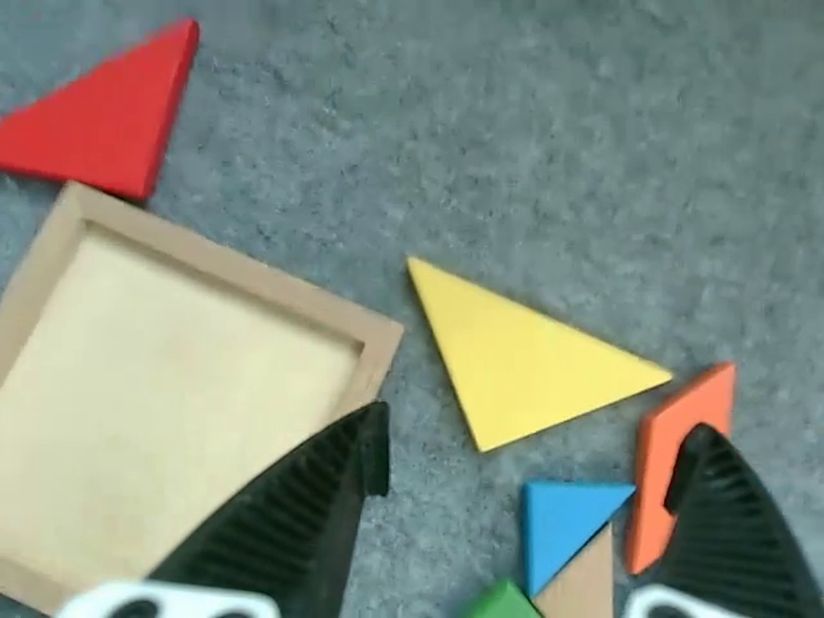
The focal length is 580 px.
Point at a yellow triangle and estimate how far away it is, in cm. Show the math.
Position in the image: (515, 354)
Edge pixels: (481, 450), (541, 314)
Size in the image = sqrt((541 - 481)^2 + (450 - 314)^2) = 149 px
Actual size: about 4.8 cm
Depth = focal length * actual size / size in the image = 580 * 4.8 / 149 = 18.7 cm
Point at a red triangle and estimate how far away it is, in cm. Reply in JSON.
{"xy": [110, 116], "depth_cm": 19.4}
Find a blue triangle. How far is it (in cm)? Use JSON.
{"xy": [556, 522], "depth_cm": 17.8}
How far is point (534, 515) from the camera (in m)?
0.18
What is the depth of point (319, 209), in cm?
20.2
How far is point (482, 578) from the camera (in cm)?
18.2
